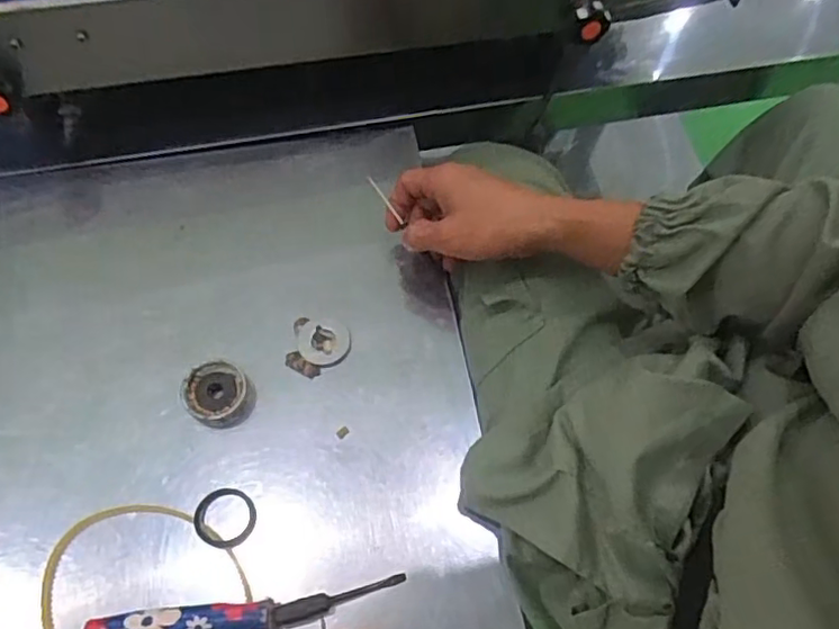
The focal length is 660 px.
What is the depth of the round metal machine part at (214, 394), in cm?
50.5
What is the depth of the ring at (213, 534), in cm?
47.4
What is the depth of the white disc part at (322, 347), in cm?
52.9
